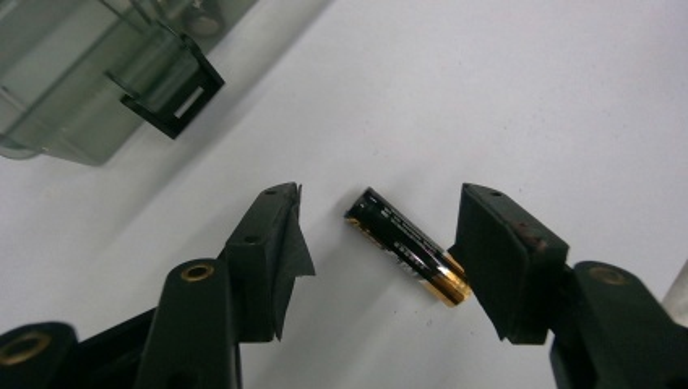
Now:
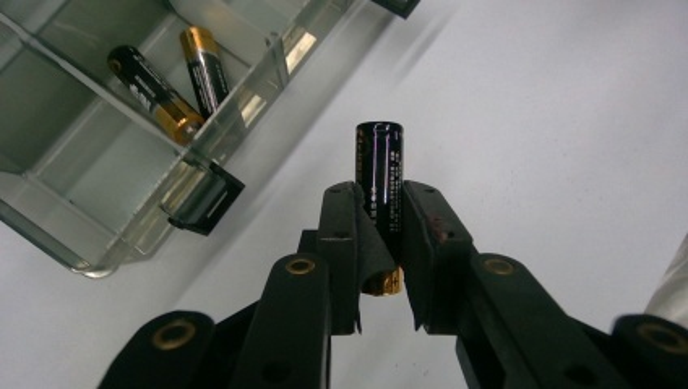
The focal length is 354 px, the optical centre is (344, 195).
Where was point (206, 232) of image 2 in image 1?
[173, 133]
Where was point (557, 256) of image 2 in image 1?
[587, 200]
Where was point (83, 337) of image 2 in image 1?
[11, 256]
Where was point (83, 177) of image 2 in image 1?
[22, 61]
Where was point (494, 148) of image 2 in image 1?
[521, 70]
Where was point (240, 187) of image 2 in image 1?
[219, 83]
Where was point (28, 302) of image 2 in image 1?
out of view
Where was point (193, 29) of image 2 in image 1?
out of view
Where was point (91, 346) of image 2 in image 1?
[21, 266]
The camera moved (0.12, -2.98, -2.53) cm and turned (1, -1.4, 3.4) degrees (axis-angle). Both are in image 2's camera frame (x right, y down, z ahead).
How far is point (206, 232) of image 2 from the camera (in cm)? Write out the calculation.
In image 1: (173, 133)
Lens distortion: small
Corrected for the turn = (173, 133) rotated by (-1, 1.4, -3.4) degrees = (181, 150)
Disparity in y = 150 - 232 = -82 px
Pixels from centre = 150 - 195 = -45 px
Depth = (focal length × move down - pixels from centre × move ahead) / disparity = (354 × (-2.98) - (-45) × (-2.53)) / (-82) = (-1054.92 - 113.85) / (-82) = -1168.77 / (-82) = 14.3 cm
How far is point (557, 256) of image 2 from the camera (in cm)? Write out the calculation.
In image 1: (587, 200)
Lens distortion: small
Corrected for the turn = (587, 200) rotated by (-1, 1.4, -3.4) degrees = (600, 191)
Disparity in y = 191 - 256 = -65 px
Pixels from centre = 191 - 195 = -4 px
Depth = (focal length × move down - pixels from centre × move ahead) / disparity = (354 × (-2.98) - (-4) × (-2.53)) / (-65) = (-1054.92 - 10.12) / (-65) = -1065.04 / (-65) = 16.4 cm
